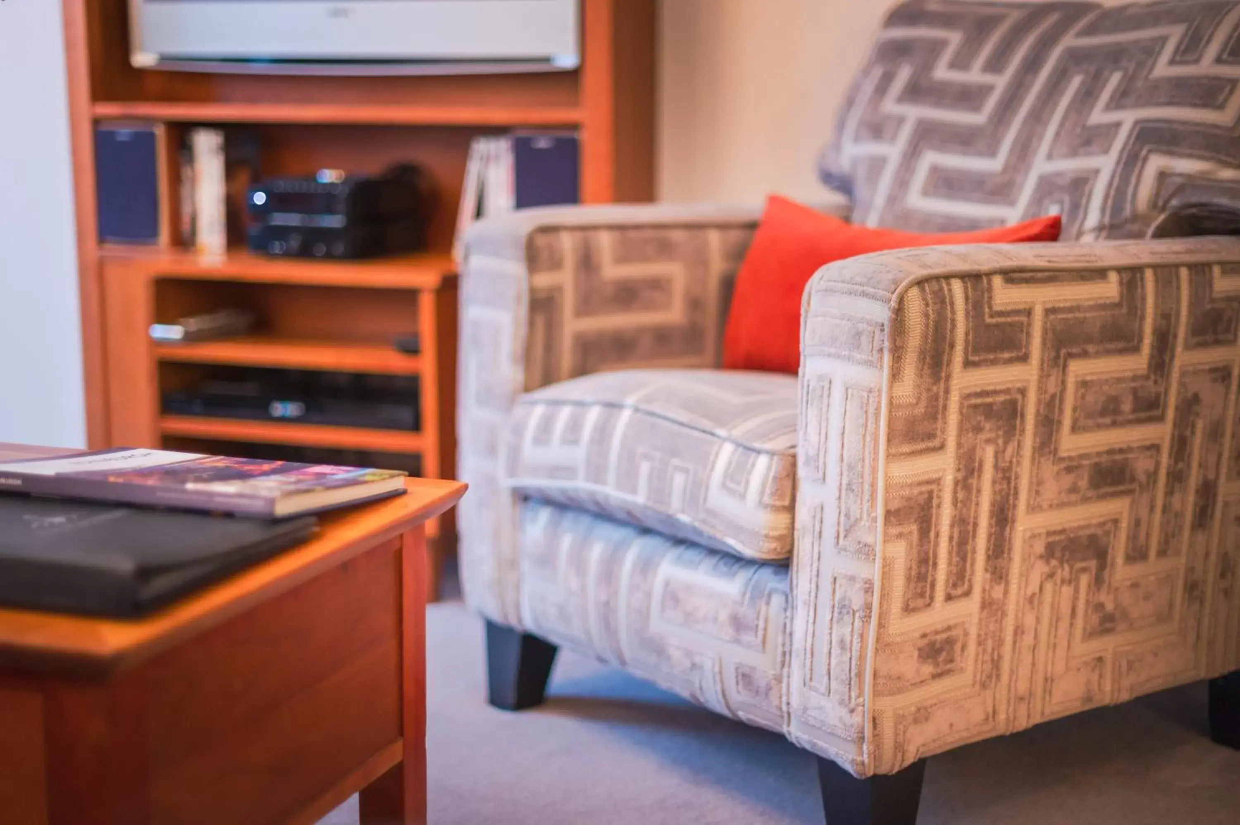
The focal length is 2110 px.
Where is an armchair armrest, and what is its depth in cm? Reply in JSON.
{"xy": [572, 331], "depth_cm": 293.5}
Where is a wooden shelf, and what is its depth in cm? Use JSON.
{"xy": [334, 112], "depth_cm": 359.5}
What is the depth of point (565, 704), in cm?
296.4
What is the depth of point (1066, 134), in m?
2.93
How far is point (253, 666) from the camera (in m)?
2.16
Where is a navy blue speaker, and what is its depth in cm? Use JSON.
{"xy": [127, 182], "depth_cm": 372.0}
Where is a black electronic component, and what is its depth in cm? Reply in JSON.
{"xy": [303, 398], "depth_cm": 364.5}
